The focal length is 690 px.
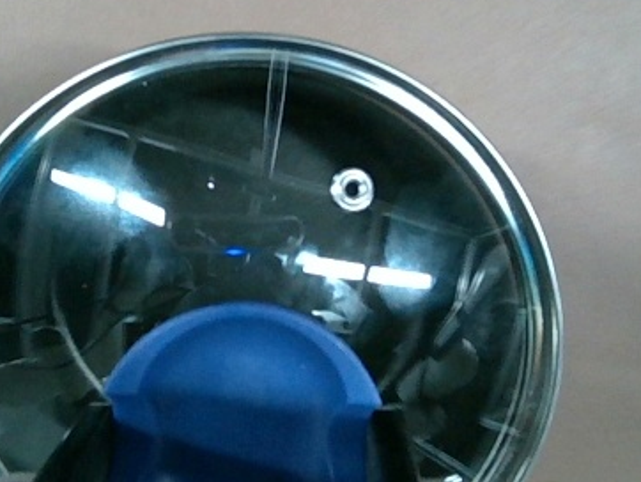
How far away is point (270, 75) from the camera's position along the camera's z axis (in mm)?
175

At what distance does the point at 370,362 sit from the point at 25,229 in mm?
99

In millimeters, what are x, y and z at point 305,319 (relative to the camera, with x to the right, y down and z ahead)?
(-3, 16, 140)

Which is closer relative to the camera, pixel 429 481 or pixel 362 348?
pixel 429 481

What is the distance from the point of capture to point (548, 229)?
0.289 meters

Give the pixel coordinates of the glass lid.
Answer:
(245,236)

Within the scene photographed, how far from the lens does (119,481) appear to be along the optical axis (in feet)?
0.458

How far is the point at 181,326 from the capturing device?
13.8cm

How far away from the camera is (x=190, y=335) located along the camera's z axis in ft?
0.455

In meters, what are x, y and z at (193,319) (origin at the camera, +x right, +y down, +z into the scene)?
(-0.026, 0.016, 0.138)

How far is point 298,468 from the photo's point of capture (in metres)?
0.144

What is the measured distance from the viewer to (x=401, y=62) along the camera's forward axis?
269mm

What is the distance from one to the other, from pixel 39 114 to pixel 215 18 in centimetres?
11.1

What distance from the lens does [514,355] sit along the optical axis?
0.189 metres

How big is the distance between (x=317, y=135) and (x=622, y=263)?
0.174 metres

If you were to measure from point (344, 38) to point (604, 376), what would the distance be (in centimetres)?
18.2

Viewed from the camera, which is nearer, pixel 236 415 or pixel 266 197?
pixel 236 415

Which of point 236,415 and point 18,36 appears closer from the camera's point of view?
point 236,415
